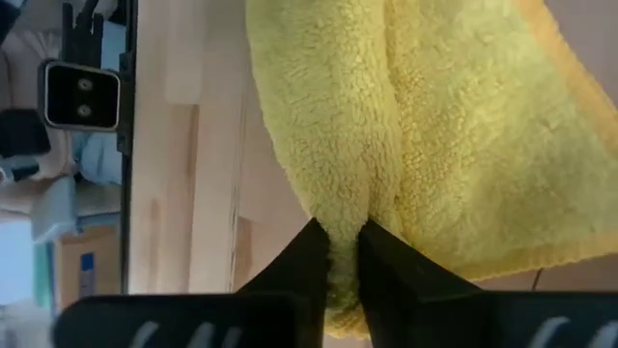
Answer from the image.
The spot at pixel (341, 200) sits 9.6 cm from the camera.
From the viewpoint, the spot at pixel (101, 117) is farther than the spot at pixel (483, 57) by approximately 14.3 cm.
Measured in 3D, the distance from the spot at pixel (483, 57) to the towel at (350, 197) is 5.5 cm.
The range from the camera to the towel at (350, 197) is 9.6 cm.
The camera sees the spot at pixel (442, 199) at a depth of 9.5 cm.
